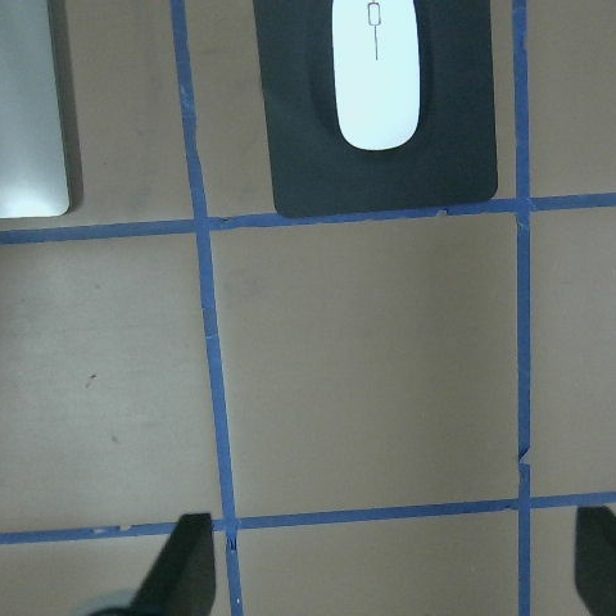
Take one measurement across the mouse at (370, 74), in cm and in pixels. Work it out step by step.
Real span ≈ 5.9 cm
Edge pixels: (334, 76), (420, 73)
Apparent span = √((420 - 334)² + (76 - 73)²) = 86 px
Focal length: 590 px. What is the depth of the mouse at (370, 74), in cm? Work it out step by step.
Distance = focal length · real span / apparent span = 590 · 5.9 / 86 = 40.5 cm
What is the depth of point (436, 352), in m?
0.462
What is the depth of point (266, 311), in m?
0.452
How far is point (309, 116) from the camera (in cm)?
42.9
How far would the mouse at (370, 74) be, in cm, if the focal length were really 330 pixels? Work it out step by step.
Distance = focal length · real span / apparent span = 330 · 5.9 / 86 = 22.6 cm
